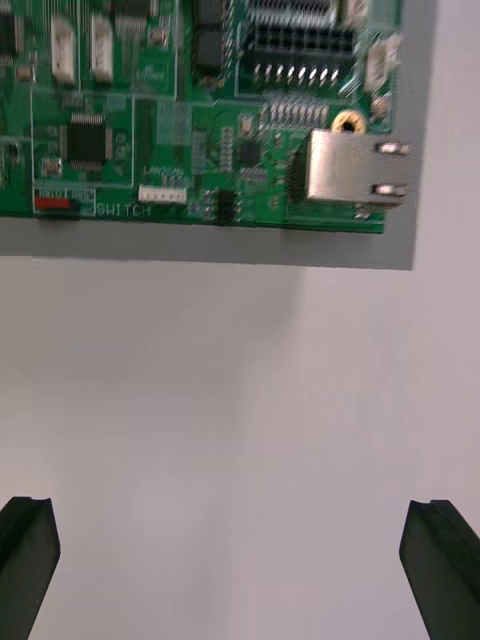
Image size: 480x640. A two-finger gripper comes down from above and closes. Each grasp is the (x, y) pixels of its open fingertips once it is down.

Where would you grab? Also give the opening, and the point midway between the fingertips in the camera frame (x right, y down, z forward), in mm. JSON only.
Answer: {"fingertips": [[342, 250], [354, 99]], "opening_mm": 40, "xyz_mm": [31, -39, 107]}

